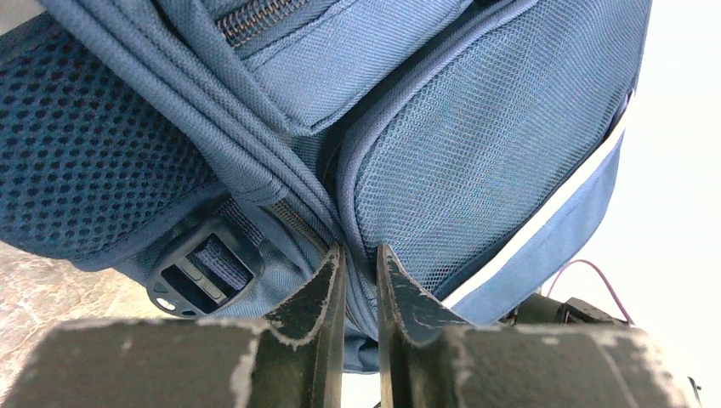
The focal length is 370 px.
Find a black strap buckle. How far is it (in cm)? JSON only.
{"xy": [189, 291], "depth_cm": 15.1}
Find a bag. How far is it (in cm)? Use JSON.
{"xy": [236, 133], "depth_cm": 10.5}
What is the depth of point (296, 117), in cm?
11.4
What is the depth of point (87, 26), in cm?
8.3
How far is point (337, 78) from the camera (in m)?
0.118
